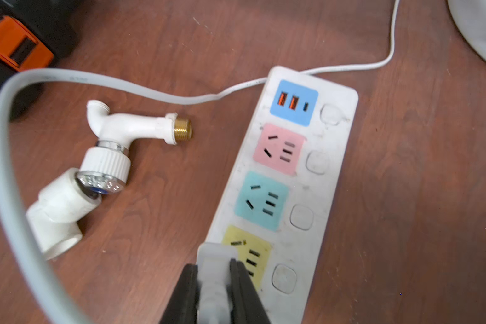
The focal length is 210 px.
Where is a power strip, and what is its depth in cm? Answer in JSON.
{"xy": [272, 213], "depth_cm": 16.0}
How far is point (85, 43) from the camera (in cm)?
25.4
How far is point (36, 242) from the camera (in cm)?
6.3
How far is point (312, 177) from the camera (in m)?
0.164
